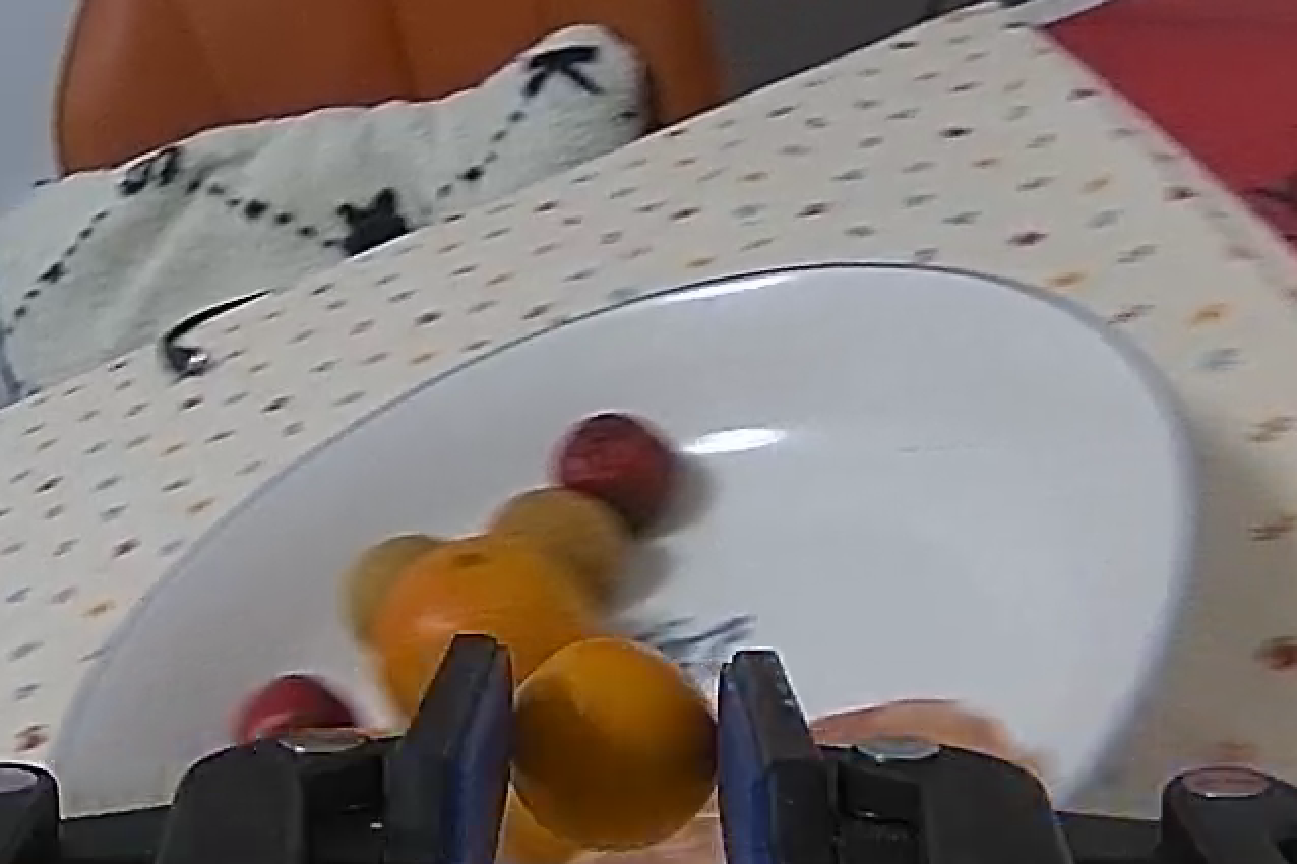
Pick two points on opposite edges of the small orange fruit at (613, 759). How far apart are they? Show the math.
True size: about 2.0 cm
Endpoints: (613, 639), (613, 848)
Apparent size = 848 - 639 = 209 px
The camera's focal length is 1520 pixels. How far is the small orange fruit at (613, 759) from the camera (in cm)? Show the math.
Depth = focal length * true size / apparent size = 1520 * 2.0 / 209 = 14.5 cm
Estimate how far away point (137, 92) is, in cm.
99.8
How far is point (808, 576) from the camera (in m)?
0.286
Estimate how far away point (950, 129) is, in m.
0.469
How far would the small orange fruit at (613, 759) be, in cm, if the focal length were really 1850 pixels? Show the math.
Depth = focal length * true size / apparent size = 1850 * 2.0 / 209 = 17.7 cm
